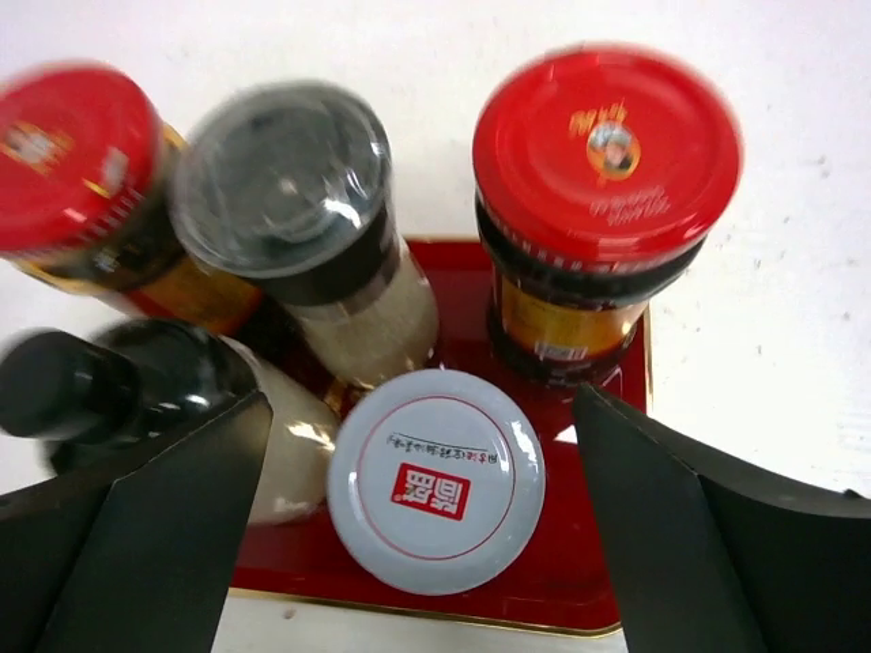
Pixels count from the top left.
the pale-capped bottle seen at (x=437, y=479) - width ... 61 mm
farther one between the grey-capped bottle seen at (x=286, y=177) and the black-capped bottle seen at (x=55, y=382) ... the grey-capped bottle
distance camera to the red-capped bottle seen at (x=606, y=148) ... 131 mm
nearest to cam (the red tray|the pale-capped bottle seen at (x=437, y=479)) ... the pale-capped bottle
